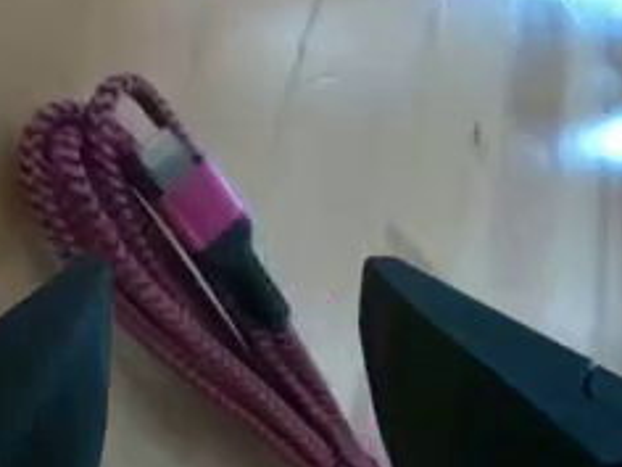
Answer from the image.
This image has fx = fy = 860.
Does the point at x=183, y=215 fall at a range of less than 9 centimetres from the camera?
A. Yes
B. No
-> B
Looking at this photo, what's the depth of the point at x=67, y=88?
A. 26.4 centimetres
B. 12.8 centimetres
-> B
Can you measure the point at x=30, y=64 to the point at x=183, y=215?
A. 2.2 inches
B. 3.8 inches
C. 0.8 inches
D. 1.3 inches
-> D
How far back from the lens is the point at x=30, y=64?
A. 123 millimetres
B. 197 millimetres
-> A
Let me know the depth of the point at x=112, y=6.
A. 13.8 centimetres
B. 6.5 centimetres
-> A
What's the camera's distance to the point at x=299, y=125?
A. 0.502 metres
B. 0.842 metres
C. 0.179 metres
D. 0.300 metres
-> C
